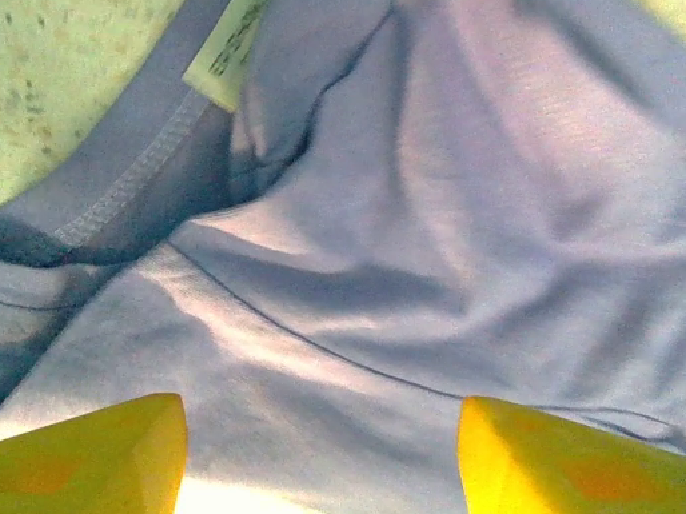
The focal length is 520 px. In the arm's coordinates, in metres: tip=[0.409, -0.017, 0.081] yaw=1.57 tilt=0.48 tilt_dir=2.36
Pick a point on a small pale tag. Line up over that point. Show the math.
Small pale tag: pixel (231, 34)
Going straight down, the gripper lands at: (252, 330)
Offset right in the image ~ -0.003 m
Offset up in the image ~ 0.081 m
Image right, in the arm's axes = (cos(yaw), sin(yaw)) = (cos(1.57), sin(1.57)) = (0.001, 1.000)
Image up, in the arm's axes = (-sin(yaw), cos(yaw)) = (-1.000, 0.001)
Move = offset right * image right + offset up * image up = -0.003 * (0.001, 1.000) + 0.081 * (-1.000, 0.001) = (-0.081, -0.003) m
Target = tip + move = (0.409, -0.017) + (-0.081, -0.003) = (0.328, -0.020) m
Length of the move = sqrt((-0.081)**2 + (-0.003)**2) = 0.081 m
Lined up already (within 0.02 m)? 0.081 >= 0.02, so no
